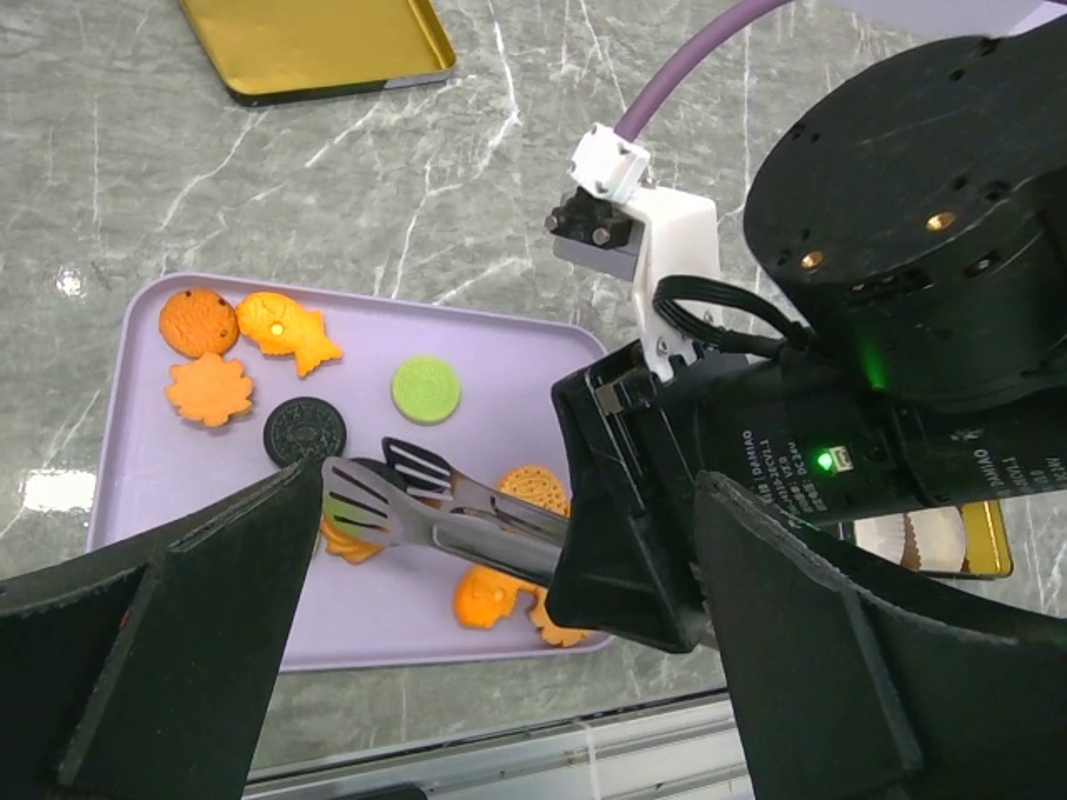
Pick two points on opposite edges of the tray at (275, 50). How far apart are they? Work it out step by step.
Actual size ≈ 17.7 cm
Edge pixels: (207, 53), (454, 53)
Apparent size = 454 - 207 = 247 px
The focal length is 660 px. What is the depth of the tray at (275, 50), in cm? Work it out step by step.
Distance from the camera = focal length × actual size / apparent size = 660 × 17.7 / 247 = 47.3 cm
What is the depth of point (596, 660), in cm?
41.7
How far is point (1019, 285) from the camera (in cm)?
11.3
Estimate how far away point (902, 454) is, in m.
0.171
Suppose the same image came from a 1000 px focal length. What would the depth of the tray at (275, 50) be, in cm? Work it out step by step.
Distance from the camera = focal length × actual size / apparent size = 1000 × 17.7 / 247 = 71.7 cm
